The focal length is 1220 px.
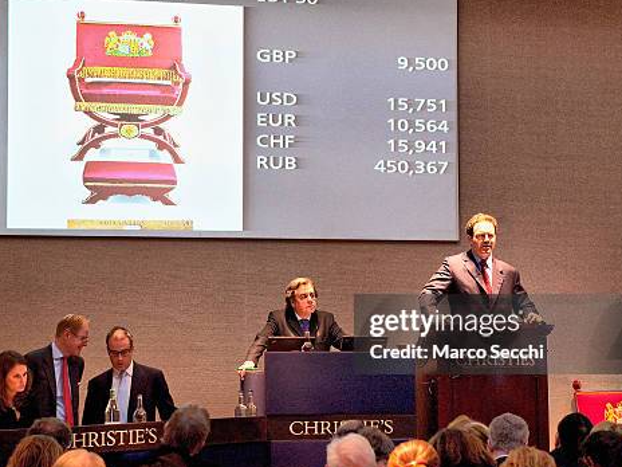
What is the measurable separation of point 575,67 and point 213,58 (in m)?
2.85

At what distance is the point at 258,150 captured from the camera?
347 inches

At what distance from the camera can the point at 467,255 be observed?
6.58 metres

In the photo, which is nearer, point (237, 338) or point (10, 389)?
point (10, 389)

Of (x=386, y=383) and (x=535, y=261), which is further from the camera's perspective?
(x=535, y=261)

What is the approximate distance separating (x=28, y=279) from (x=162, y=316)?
3.20 feet

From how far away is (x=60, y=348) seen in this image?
278 inches

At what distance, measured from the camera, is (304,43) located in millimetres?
8959

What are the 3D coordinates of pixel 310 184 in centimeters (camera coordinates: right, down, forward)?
(-1, -36, 889)

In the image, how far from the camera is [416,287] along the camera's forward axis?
9160mm

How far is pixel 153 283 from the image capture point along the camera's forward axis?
8706 millimetres

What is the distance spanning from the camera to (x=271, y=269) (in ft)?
29.3

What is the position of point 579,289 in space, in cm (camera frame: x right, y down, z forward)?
(207, 43, 947)

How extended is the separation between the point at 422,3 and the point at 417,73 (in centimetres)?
54

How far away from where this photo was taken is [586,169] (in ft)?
31.2

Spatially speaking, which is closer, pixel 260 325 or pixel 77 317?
pixel 77 317

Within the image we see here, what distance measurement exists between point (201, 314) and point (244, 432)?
207 cm

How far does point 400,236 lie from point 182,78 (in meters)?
1.96

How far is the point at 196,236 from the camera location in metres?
8.69

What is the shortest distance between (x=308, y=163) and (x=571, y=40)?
2.35 meters

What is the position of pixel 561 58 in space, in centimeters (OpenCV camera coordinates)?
(193, -135, 952)
